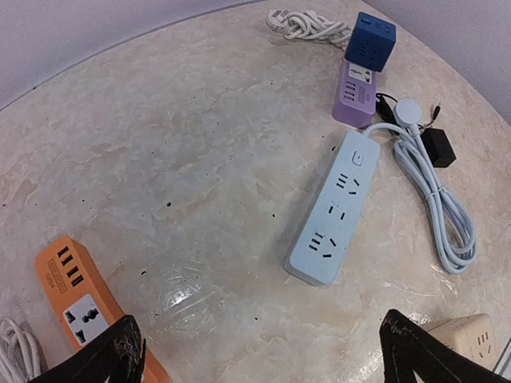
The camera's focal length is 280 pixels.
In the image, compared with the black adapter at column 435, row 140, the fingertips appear lower.
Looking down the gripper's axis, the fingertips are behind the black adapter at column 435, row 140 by 250 mm.
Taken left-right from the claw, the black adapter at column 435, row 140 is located 236 mm right.
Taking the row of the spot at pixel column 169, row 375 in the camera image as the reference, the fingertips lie above it.
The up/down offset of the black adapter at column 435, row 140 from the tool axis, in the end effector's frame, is 10 mm up.
